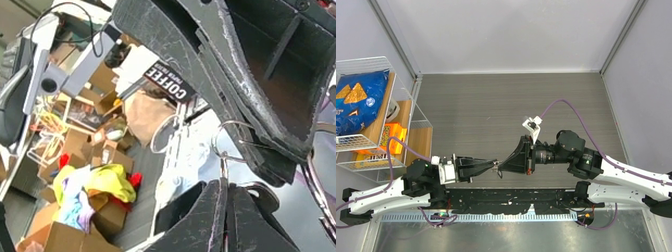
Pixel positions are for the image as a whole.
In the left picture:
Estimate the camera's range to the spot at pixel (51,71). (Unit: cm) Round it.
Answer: about 71 cm
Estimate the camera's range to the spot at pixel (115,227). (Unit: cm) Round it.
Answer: about 262 cm
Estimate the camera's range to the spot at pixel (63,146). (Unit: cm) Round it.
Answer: about 337 cm
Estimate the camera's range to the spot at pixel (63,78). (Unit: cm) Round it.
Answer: about 73 cm
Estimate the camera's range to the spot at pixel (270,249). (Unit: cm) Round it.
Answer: about 8 cm
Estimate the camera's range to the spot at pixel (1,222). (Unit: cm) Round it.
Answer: about 92 cm
